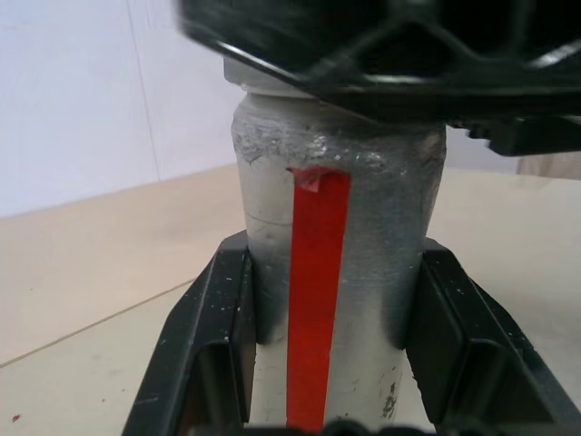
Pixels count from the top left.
[request] Please report the distance between the lens and pixel (349,388). Measure in inches. No need to be exact. Write numbers in words.
[reply] Three inches
[request] Is pixel (435,142) less than 1 inch out from the lens? Write 1 for yes and 0 for no.
[reply] 0
[request] Along the viewing direction, how far away is pixel (375,418)? Measure in inches. No need to be exact. Write numbers in words.
[reply] Three inches
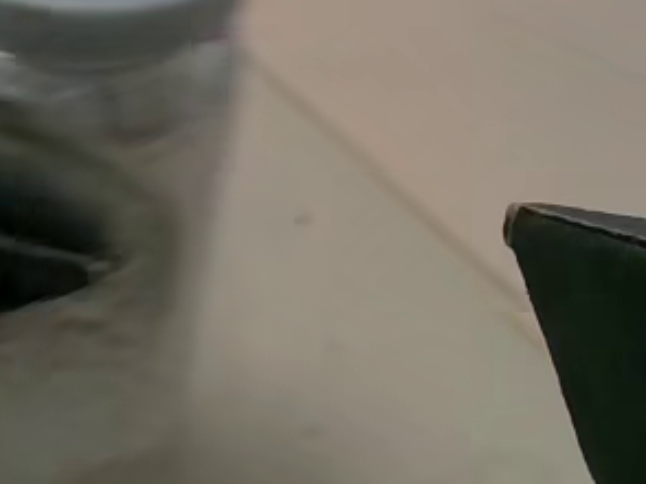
[request] Please report the distance between the lens and pixel (102,159). Measure in inches. No need to be exact. Write numbers in words.
[reply] Five inches
[request] Is pixel (172,117) less than 7.5 inches out from the lens? Write 1 for yes and 0 for no.
[reply] 1
[request] Along the viewing direction, how far away is pixel (576,390)? Measure in inches. No need to be exact. Write numbers in words.
[reply] Four inches
